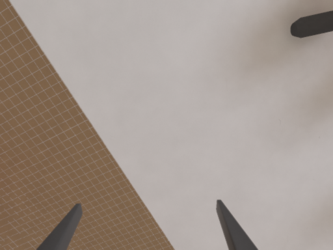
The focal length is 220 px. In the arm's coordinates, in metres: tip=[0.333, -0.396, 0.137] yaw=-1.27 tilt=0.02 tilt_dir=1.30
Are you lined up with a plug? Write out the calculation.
Plug: at (313, 25)
Going straight down, the gripper lands at: (156, 131)
Error right in the picture ≈ 0.147 m
Error up in the picture ≈ 0.110 m
Picture right, in the arm's axes = (cos(yaw), sin(yaw)) = (cos(-1.27), sin(-1.27)) = (0.296, -0.955)
Picture up, in the arm's axes = (-sin(yaw), cos(yaw)) = (0.955, 0.296)
Move = error right × picture right + error up × picture up = 0.147 × (0.296, -0.955) + 0.110 × (0.955, 0.296) = (0.149, -0.108) m
Goal = tip + move = (0.333, -0.396) + (0.149, -0.108) = (0.482, -0.504) m
Distance to move = √(0.149² + (-0.108)²) = 0.184 m
Lined up (within 0.02 m)? 0.184 ≥ 0.02, so no
